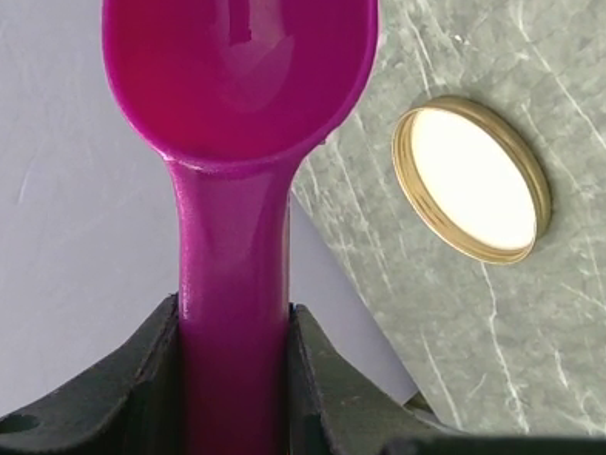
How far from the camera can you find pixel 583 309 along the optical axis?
0.283 m

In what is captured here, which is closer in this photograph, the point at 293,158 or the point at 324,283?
the point at 293,158

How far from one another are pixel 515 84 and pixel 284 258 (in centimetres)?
15.6

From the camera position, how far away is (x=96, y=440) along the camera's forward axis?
62 mm

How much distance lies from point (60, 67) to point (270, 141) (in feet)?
1.410

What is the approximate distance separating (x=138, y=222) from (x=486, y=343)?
0.934ft

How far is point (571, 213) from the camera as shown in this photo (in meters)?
0.255

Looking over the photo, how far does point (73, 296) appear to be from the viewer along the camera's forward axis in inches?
18.47

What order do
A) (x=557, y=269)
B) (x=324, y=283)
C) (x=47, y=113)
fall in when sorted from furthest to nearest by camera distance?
(x=324, y=283) → (x=47, y=113) → (x=557, y=269)

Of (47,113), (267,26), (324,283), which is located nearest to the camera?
(267,26)

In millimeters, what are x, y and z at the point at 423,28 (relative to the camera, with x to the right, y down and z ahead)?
(51, -84, 261)

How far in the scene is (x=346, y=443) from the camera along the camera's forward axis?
2.62 inches

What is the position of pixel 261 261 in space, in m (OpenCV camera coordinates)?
(-0.008, 0.007, 0.118)

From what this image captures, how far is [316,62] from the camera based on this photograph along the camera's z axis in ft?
0.360

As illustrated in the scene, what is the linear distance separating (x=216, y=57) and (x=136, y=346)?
0.176ft

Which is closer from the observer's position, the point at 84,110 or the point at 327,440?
the point at 327,440

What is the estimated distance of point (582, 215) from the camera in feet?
0.822

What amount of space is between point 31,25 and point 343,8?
0.447m

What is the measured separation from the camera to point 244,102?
10.9 cm

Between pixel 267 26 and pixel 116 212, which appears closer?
pixel 267 26

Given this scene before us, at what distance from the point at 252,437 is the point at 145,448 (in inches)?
1.66

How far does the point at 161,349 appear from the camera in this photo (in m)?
0.104

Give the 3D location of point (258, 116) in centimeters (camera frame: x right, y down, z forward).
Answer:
(-0.8, -2.0, 11.0)
